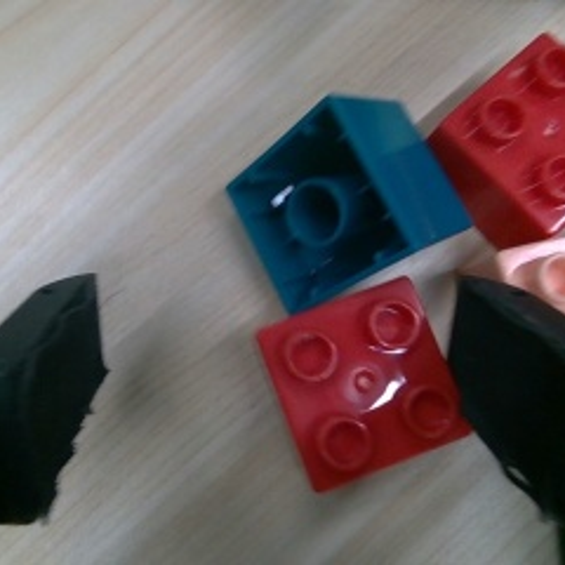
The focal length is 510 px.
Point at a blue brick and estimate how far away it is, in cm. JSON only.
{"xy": [342, 198], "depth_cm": 9.5}
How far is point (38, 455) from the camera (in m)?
0.067
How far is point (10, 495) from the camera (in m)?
0.066
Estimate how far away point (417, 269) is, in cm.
11.6
